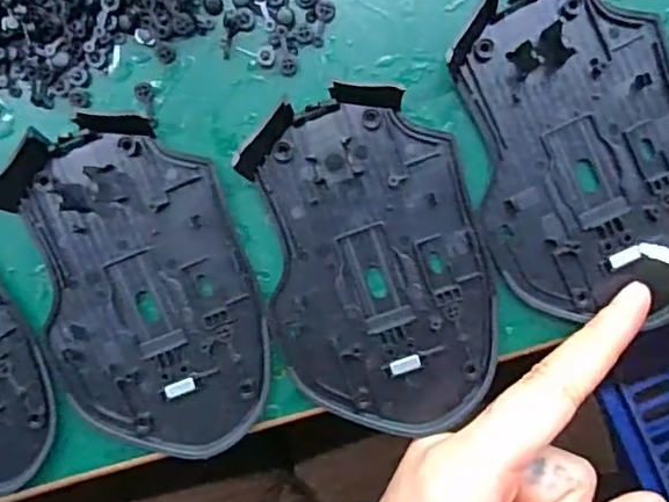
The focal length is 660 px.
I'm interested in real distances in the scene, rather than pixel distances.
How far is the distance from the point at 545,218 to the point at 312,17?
0.331 ft

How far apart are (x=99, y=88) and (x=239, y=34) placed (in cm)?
5.0

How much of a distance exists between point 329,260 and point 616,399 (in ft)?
1.482

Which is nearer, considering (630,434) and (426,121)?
(426,121)

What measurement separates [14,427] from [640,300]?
0.709 feet

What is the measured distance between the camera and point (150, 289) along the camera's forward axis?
0.731 feet

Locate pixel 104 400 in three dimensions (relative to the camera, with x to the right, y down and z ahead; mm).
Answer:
(-79, 52, 227)

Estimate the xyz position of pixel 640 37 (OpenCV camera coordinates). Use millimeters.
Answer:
(98, -69, 210)

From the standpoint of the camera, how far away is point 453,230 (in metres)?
0.219

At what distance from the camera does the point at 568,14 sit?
0.686ft

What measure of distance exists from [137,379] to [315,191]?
0.090 meters

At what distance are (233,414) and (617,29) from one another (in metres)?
0.180

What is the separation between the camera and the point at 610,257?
0.710 feet

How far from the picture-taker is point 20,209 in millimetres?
220

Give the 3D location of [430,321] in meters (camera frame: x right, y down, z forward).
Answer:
(0.032, 0.024, 0.221)

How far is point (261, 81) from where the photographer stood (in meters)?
0.216

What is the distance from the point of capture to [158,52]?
21.5cm

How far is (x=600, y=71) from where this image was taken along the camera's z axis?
0.212 metres

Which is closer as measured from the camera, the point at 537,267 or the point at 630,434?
the point at 537,267

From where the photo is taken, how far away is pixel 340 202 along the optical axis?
0.720 ft
